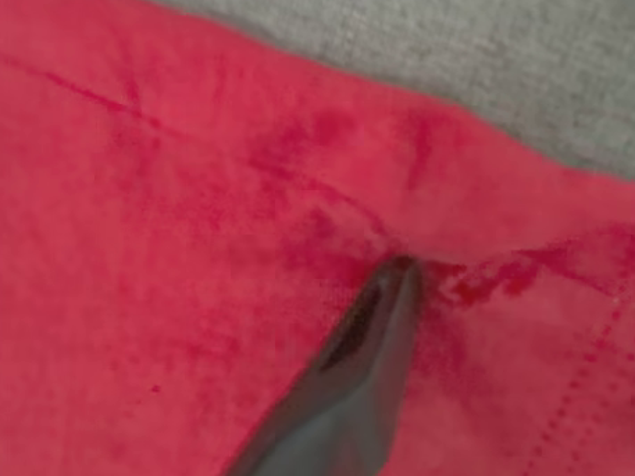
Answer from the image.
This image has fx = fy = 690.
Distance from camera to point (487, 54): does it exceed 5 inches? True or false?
false
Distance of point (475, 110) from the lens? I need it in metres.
0.09
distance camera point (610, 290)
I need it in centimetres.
9
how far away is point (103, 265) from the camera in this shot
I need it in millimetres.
108
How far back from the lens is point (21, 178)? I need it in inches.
4
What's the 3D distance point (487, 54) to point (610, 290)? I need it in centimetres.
4
